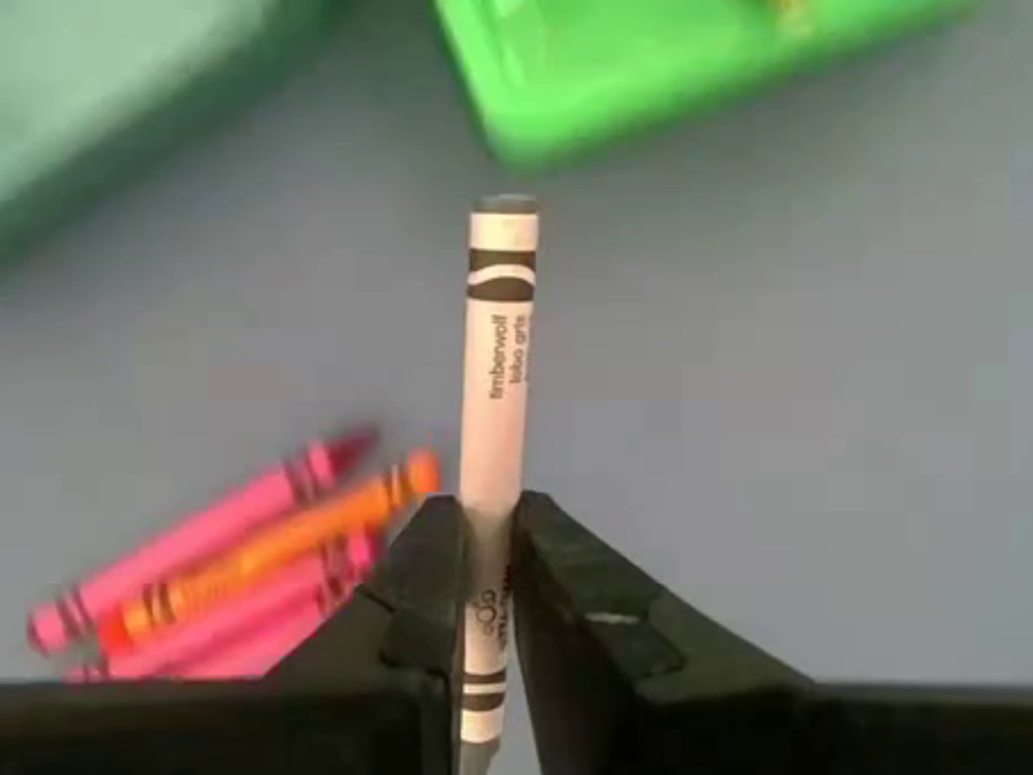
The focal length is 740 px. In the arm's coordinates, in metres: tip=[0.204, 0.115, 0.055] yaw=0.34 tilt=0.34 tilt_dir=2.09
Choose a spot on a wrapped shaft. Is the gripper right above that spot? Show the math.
Wrapped shaft: pixel (489, 507)
Going straight down, the gripper lands at: (485, 482)
Offset right in the image ≈ -0.001 m
Offset up in the image ≈ 0.006 m, ignoring height (the point only appears below the landing spot because of the viewpoint)
Image right, in the arm's axes = (cos(yaw), sin(yaw)) = (cos(0.34), sin(0.34)) = (0.943, 0.333)
Image up, in the arm's axes = (-sin(yaw), cos(yaw)) = (-0.333, 0.943)
Move = offset right * image right + offset up * image up = -0.001 * (0.943, 0.333) + 0.006 * (-0.333, 0.943) = (-0.003, 0.005) m
New position = tip + move = (0.204, 0.115) + (-0.003, 0.005) = (0.201, 0.120) m
Distance to move = sqrt((-0.003)^2 + 0.005^2) = 0.006 m
Lined up (within 0.02 m)? 0.006 < 0.02, so yes
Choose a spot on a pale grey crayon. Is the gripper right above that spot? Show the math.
Pale grey crayon: pixel (495, 368)
Going straight down, the gripper lands at: (485, 482)
Offset right in the image ≈ 0.000 m
Offset up in the image ≈ 0.023 m
Image right, in the arm's axes = (cos(yaw), sin(yaw)) = (cos(0.34), sin(0.34)) = (0.943, 0.333)
Image up, in the arm's axes = (-sin(yaw), cos(yaw)) = (-0.333, 0.943)
Move = offset right * image right + offset up * image up = 0.000 * (0.943, 0.333) + 0.023 * (-0.333, 0.943) = (-0.008, 0.022) m
New position = tip + move = (0.204, 0.115) + (-0.008, 0.022) = (0.196, 0.137) m
Distance to move = sqrt((-0.008)^2 + 0.022^2) = 0.023 m
Lined up (within 0.02 m)? 0.023 >= 0.02, so no
